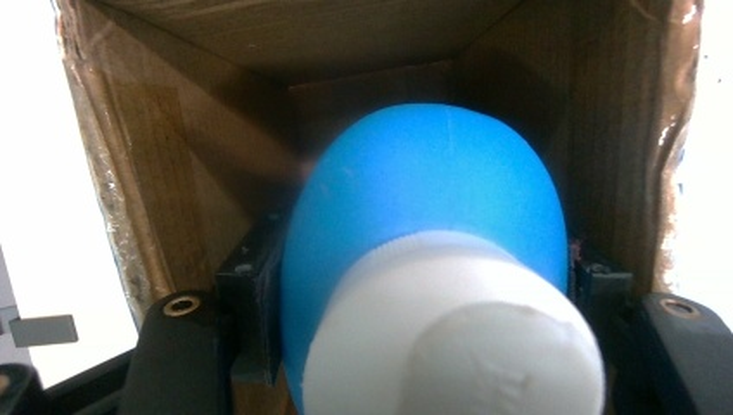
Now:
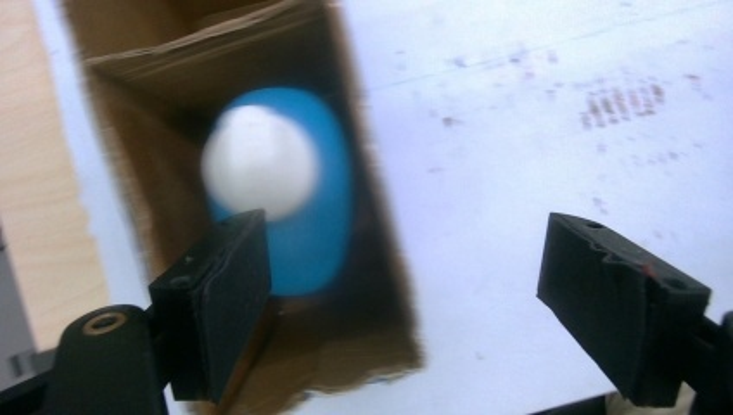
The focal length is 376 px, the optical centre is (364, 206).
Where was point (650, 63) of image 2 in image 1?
out of view
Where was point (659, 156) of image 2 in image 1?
out of view
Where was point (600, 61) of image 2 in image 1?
out of view
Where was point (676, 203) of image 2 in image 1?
out of view
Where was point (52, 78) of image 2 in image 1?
out of view
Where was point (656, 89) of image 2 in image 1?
out of view
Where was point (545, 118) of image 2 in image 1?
[722, 148]
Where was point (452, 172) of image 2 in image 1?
hidden
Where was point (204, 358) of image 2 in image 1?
on the gripper
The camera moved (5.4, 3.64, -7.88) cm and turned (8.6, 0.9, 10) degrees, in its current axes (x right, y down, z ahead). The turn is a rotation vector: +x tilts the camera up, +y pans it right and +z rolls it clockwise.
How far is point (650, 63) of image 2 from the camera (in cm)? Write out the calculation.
In image 1: out of view, so can't triangulate
Depth by eye ≈ 31.3 cm
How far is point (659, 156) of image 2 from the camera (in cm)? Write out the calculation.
In image 1: out of view, so can't triangulate
Depth by eye ≈ 31.5 cm
